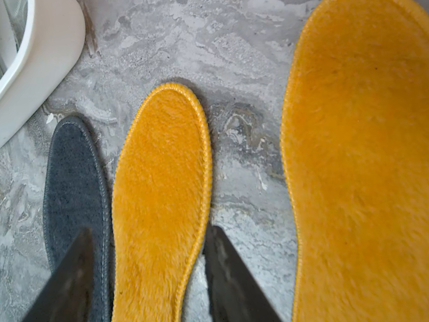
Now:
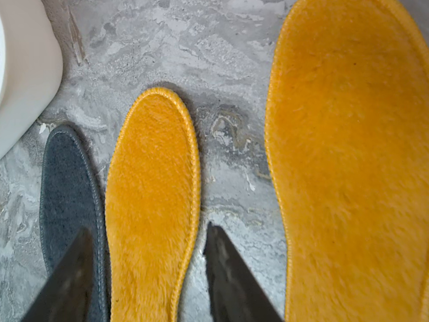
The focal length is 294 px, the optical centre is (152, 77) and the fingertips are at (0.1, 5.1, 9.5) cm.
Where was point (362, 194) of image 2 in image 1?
[378, 197]
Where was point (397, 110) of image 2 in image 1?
[417, 116]
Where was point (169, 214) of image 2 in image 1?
[179, 209]
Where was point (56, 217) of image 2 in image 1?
[61, 207]
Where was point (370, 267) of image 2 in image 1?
[382, 269]
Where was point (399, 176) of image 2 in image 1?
[416, 181]
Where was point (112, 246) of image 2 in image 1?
[118, 238]
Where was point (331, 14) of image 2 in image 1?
[354, 18]
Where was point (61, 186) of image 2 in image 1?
[68, 177]
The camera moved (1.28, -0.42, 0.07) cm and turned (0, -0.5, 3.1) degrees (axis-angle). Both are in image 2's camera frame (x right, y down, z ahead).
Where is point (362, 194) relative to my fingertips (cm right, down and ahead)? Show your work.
Match in image 1: (378, 197)
Lens distortion: small
Corrected for the turn = (378, 197) rotated by (0, 0.5, -3.1) degrees = (388, 185)
Parallax in x = 388 - 362 = 26 px
Pixels from centre = 388 - 152 = 236 px
Depth = (focal length * move right - pixels from centre * move ahead) / parallax = (294 * 1.28 - 236 * 0.07) / 26 = (376.32 - 16.52) / 26 = 359.8 / 26 = 13.8 cm
Right of the camera: about 9.9 cm
Down from the camera: about 5.2 cm
Offset = (right, down, depth) - fingertips = (9.9, 5.2, 13.8) - (0.1, 5.1, 9.5) = (9.8, 0.1, 4.3) cm
Would closing now pinch that exact spot? no
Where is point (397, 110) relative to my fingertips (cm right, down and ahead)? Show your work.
Match in image 1: (417, 116)
Lens distortion: small
Corrected for the turn = (417, 116) rotated by (0, 0.5, -3.1) degrees = (423, 102)
Parallax in x = 423 - 397 = 26 px
Pixels from centre = 423 - 152 = 271 px
Depth = (focal length * move right - pixels from centre * move ahead) / parallax = (294 * 1.28 - 271 * 0.07) / 26 = (376.32 - 18.97) / 26 = 357.35 / 26 = 13.7 cm
Right of the camera = (x - centre x) * depth / focal length = (397 - 152) * 13.7 / 294 = 11.4 cm
Down from the camera = (y - centre y) * depth / focal length = (110 - 77) * 13.7 / 294 = 1.5 cm
Offset = (right, down, depth) - fingertips = (11.4, 1.5, 13.7) - (0.1, 5.1, 9.5) = (11.3, -3.6, 4.2) cm
Would closing now pinch that exact spot? no
